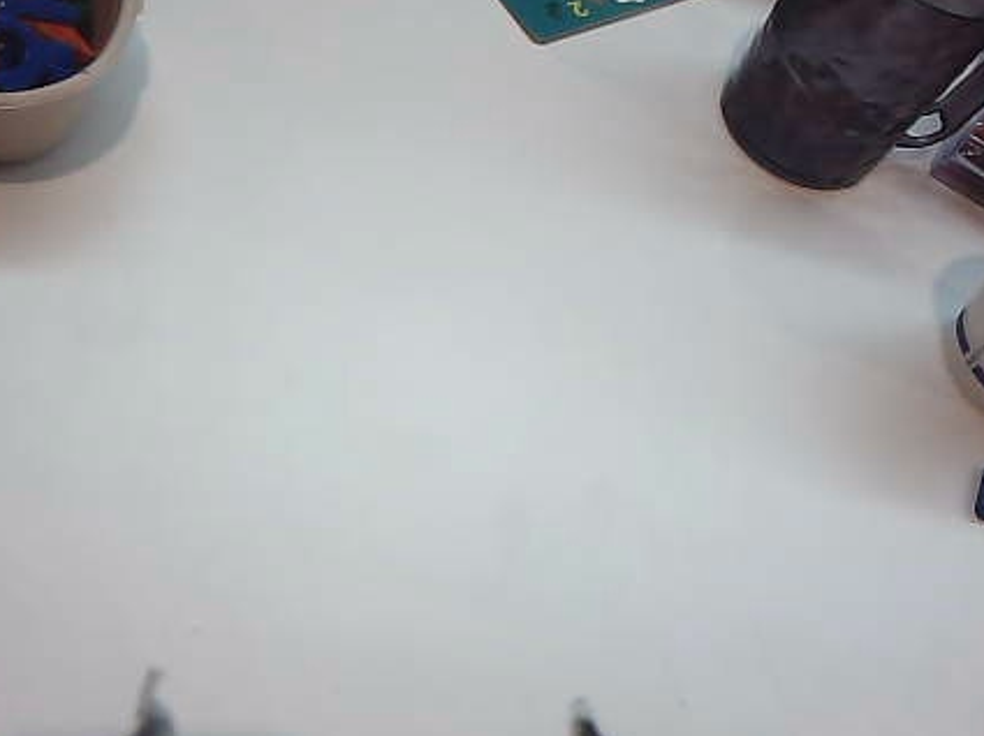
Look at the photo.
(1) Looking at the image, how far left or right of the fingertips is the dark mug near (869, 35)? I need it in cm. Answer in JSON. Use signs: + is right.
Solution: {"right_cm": 14.9}
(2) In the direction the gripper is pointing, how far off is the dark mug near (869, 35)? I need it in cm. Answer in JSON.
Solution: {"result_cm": 32.3}
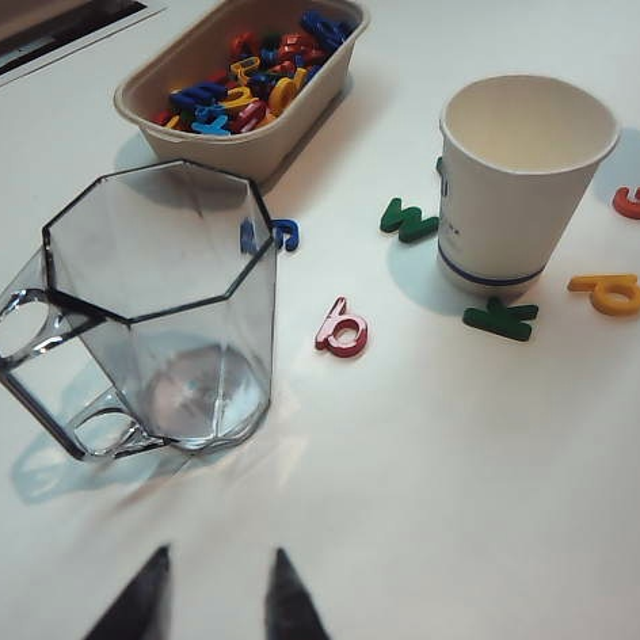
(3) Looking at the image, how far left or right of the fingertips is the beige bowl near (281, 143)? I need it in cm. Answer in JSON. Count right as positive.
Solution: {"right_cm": 0.7}
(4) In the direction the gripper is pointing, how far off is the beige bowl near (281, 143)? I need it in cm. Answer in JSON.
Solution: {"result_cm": 30.5}
